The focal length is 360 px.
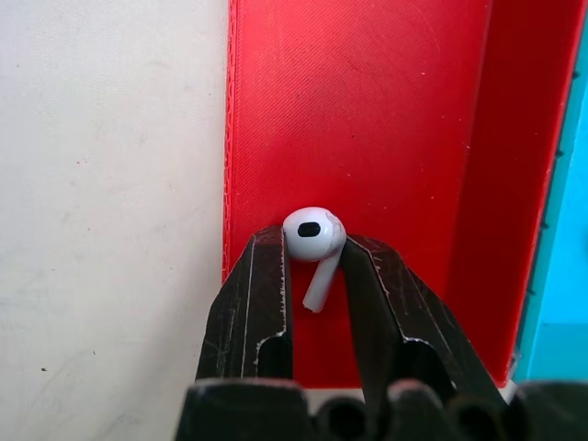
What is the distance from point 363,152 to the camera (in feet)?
0.34

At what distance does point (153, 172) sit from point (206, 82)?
30mm

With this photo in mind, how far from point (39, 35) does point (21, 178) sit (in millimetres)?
41

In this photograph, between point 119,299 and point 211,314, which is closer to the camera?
point 211,314

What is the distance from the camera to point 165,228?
11.1 cm

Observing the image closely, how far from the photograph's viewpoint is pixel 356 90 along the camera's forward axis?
0.10 meters

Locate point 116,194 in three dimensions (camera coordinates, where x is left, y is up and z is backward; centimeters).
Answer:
(5.2, 0.8, -10.9)

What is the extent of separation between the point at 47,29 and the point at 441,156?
118 millimetres

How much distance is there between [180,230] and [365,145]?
0.199ft

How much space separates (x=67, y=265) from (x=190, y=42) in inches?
3.02

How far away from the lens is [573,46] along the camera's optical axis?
80 millimetres

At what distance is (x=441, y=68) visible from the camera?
10.2cm

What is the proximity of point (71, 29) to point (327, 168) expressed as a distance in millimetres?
82

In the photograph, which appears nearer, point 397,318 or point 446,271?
point 397,318

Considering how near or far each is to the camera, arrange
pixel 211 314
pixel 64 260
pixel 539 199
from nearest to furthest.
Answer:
1. pixel 211 314
2. pixel 539 199
3. pixel 64 260

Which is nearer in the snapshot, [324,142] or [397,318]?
[397,318]

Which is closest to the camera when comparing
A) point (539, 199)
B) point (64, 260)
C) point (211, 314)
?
point (211, 314)

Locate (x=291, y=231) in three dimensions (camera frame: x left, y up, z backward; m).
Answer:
(-0.001, -0.003, -0.090)

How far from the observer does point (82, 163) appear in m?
0.11

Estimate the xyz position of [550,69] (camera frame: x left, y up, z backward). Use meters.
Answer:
(-0.061, 0.036, -0.084)

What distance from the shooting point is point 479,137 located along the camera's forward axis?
0.10m

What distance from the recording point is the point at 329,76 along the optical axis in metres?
0.10

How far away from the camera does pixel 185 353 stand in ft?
0.39
